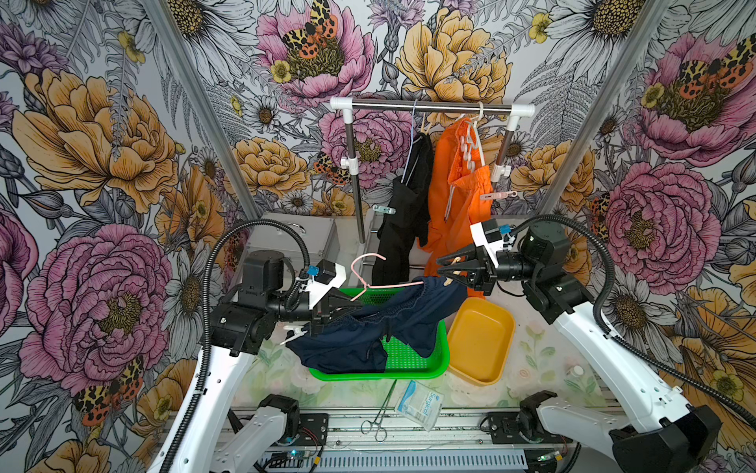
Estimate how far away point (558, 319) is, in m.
0.505
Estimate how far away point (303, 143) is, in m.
1.018
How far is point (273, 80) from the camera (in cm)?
86.5
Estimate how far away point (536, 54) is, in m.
0.820
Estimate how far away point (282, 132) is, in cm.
98.7
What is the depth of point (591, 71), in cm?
85.6
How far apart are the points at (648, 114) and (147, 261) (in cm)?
129.3
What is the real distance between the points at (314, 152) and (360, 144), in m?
0.167
